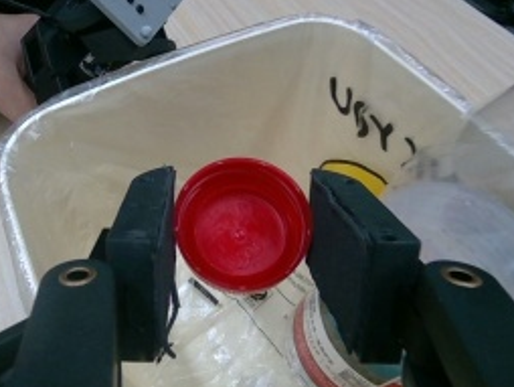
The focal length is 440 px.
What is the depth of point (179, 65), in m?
0.17
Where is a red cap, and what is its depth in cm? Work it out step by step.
Location: (243, 236)
Edge pixels: (242, 159), (242, 292)
Size in pixels = 292 - 159 = 133 px
True size ≈ 2.8 cm
Distance from the camera = focal length * true size / size in pixels = 440 * 2.8 / 133 = 9.3 cm
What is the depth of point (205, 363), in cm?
23.7
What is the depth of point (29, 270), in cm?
12.2
